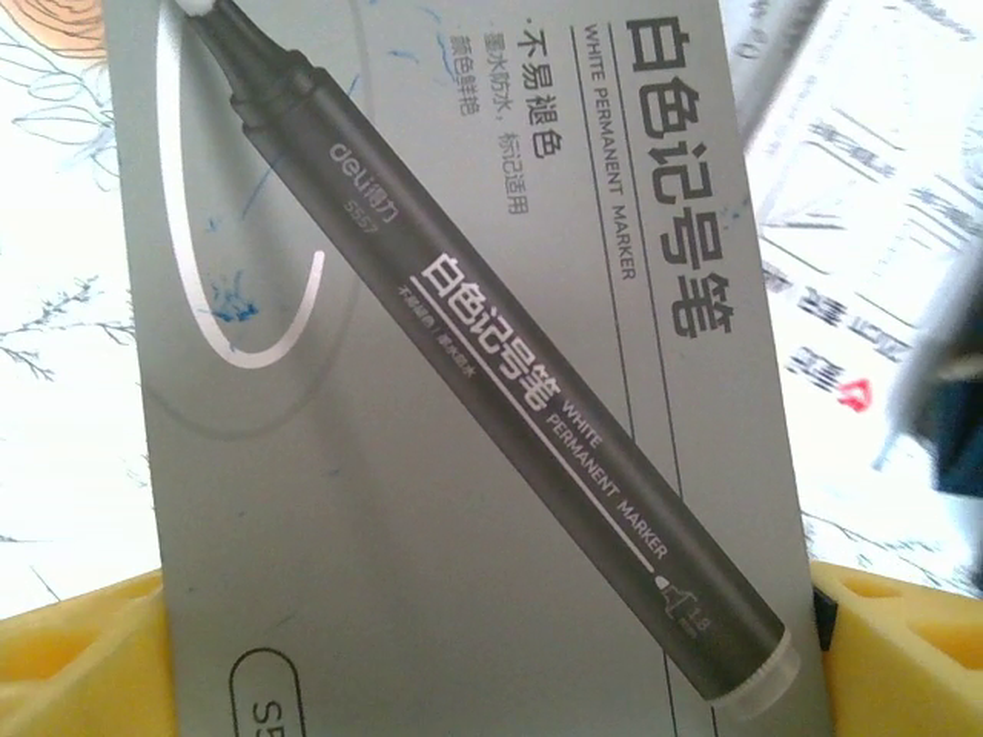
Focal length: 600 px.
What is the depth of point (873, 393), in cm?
15.5
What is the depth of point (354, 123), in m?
0.077
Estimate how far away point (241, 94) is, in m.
0.076
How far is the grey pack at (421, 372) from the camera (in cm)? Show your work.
Actual size ≈ 8.3 cm
Edge pixels: (144, 401), (773, 337)
Apparent size = √((773 - 144)² + (401 - 337)²) = 632 px
Distance = focal length × actual size / apparent size = 600 × 8.3 / 632 = 7.9 cm
